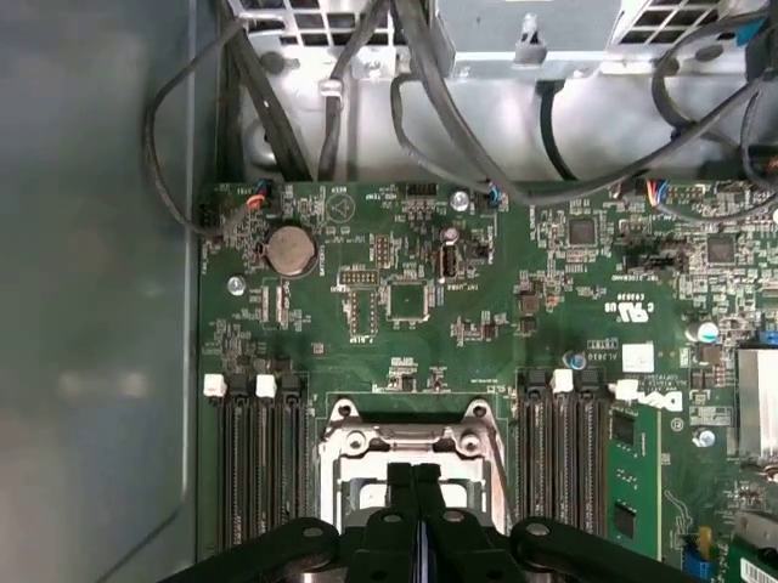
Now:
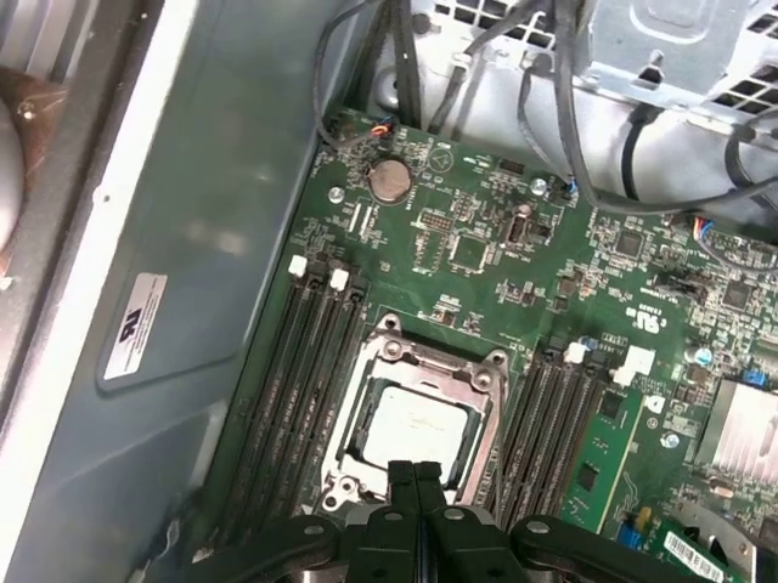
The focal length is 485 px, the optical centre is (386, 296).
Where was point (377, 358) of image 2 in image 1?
[342, 457]
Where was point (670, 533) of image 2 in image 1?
[744, 561]
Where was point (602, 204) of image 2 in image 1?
[536, 199]
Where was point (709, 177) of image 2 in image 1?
[645, 127]
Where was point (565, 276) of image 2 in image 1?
[523, 291]
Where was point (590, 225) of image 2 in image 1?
[531, 225]
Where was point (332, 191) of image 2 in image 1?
[231, 282]
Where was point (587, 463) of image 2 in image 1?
[620, 502]
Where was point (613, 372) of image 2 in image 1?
[613, 387]
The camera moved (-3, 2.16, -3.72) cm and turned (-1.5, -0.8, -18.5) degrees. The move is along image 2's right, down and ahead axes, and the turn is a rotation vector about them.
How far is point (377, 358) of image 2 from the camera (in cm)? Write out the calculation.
Same point in image 1: (342, 457)
Lens distortion: small
Corrected for the turn = (342, 457) rotated by (1.5, 0.8, 18.5) degrees = (303, 422)
Parallax in x = 303 − 377 = -74 px
Pixels from centre = 303 − 386 = -83 px
Depth = (focal length × move right − pixels from centre × move ahead) ÷ parallax = (485 × (-3) − (-83) × (-3.72)) ÷ (-74) = (-1455 − 308.76) ÷ (-74) = -1763.76 ÷ (-74) = 23.8 cm
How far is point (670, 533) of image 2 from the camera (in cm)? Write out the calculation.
Same point in image 1: (744, 561)
Lens distortion: small
Corrected for the turn = (744, 561) rotated by (1.5, 0.8, 18.5) degrees = (648, 647)
Parallax in y = 647 − 533 = 114 px
Pixels from centre = 647 − 296 = 351 px
Depth = (focal length × move down − pixels from centre × move ahead) ÷ parallax = (485 × 2.16 − 351 × (-3.72)) ÷ 114 = (1047.6 − (-1305.72)) ÷ 114 = 2353.32 ÷ 114 = 20.6 cm
